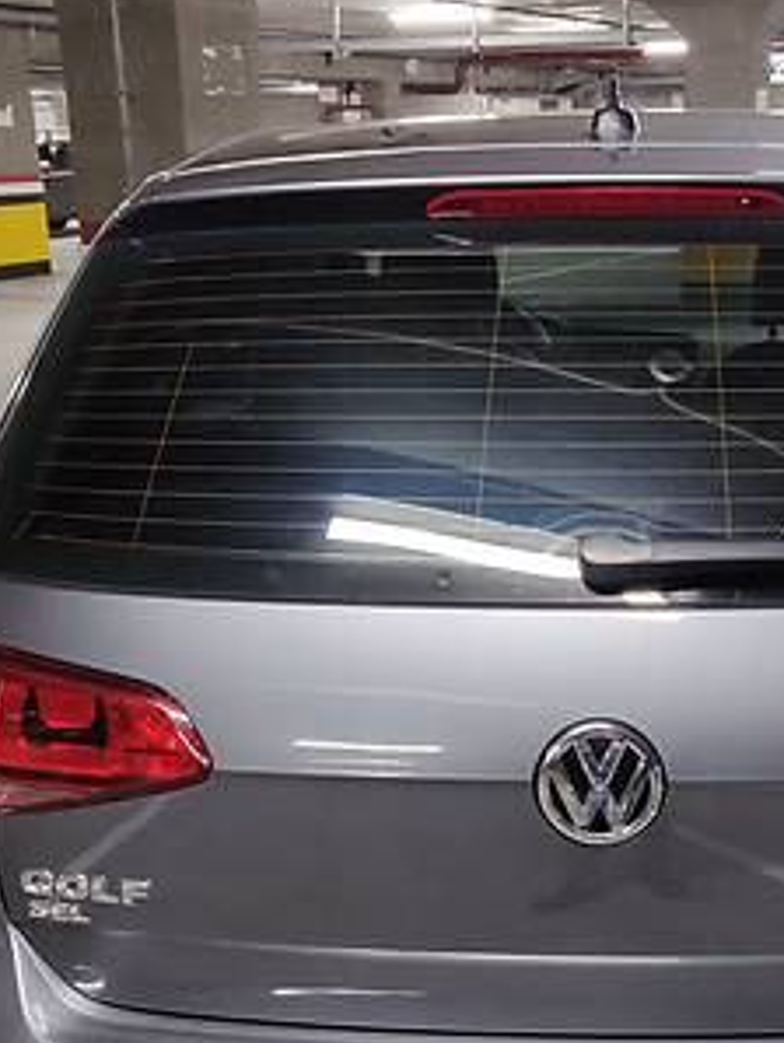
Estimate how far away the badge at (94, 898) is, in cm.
147.1
